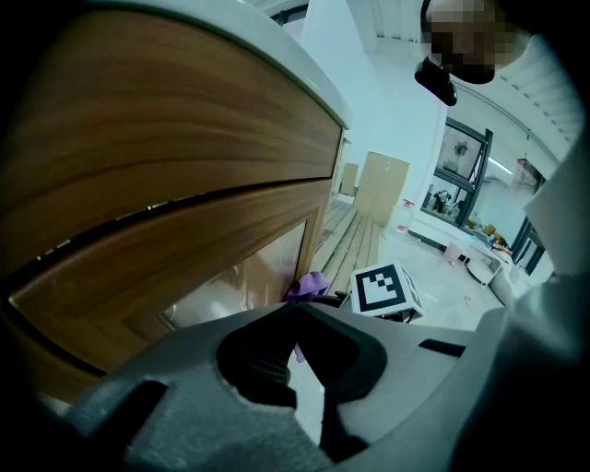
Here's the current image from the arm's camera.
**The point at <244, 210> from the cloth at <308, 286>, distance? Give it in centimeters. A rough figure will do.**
21 centimeters.

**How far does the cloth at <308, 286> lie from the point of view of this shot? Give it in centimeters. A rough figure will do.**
25 centimeters.

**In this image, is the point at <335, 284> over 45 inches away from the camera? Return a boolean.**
False

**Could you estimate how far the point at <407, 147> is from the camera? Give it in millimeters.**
1453 millimeters.

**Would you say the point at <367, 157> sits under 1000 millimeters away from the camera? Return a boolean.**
False

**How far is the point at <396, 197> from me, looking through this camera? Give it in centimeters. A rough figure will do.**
171 centimeters.

